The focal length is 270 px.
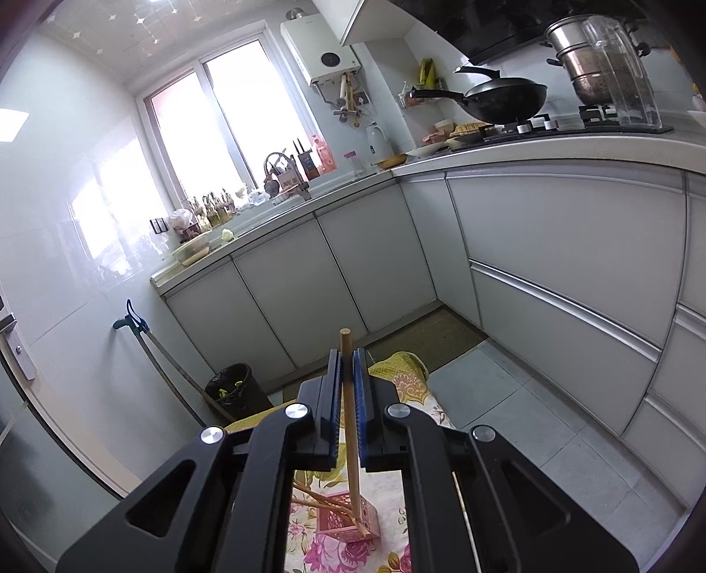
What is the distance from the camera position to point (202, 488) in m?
0.046

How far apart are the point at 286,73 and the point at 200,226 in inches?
45.72

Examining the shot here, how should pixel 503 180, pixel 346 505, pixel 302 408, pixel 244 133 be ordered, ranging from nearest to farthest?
pixel 302 408
pixel 346 505
pixel 503 180
pixel 244 133

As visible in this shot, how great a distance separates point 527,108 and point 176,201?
6.354 ft

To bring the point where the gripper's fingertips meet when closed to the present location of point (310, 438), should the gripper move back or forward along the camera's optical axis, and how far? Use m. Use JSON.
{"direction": "back", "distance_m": 0.056}

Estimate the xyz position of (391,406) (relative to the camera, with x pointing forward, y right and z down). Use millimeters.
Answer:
(82, 14, 37)

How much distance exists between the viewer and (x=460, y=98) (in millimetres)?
598

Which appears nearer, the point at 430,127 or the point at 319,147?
the point at 430,127

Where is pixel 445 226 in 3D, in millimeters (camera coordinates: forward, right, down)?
(940, 356, -241)

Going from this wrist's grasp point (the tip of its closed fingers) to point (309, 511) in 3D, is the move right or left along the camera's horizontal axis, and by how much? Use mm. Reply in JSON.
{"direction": "left", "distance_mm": 79}

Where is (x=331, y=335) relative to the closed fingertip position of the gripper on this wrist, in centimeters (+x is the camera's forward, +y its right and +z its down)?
(115.7, -8.3, 17.1)

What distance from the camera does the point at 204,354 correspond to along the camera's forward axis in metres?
1.168

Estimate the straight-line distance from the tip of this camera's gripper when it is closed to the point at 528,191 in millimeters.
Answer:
586

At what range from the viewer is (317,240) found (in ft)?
3.707

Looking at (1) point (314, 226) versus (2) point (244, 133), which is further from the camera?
(2) point (244, 133)

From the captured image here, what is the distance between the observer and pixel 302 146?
1.510m

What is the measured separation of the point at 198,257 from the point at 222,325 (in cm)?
36.4

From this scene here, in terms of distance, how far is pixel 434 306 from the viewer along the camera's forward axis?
1.390m

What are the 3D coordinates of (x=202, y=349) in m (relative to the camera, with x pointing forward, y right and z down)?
(1.159, -0.702, 0.278)

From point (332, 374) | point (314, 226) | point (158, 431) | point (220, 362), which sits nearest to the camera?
point (332, 374)

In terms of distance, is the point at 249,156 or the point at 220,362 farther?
the point at 249,156

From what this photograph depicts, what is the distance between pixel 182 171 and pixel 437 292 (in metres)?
1.777

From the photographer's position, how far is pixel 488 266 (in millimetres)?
783

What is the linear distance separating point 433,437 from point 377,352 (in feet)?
4.193

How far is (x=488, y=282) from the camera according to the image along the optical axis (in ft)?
2.701

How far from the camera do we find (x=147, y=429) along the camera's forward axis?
1.933 ft

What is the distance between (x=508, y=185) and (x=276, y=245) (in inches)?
34.85
